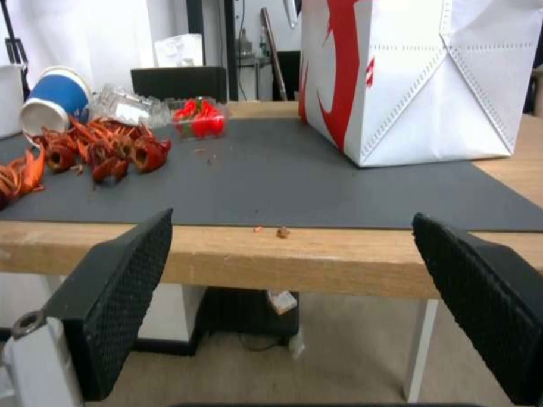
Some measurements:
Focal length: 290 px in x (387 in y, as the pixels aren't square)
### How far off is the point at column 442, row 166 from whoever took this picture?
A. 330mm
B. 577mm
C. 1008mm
A

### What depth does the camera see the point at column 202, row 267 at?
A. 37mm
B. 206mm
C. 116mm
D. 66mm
B

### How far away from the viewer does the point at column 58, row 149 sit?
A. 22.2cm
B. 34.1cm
B

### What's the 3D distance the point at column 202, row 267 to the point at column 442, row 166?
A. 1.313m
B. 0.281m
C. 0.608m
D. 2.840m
B

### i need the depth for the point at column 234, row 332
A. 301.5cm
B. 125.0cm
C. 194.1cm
B

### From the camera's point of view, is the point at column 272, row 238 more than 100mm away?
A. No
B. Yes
B

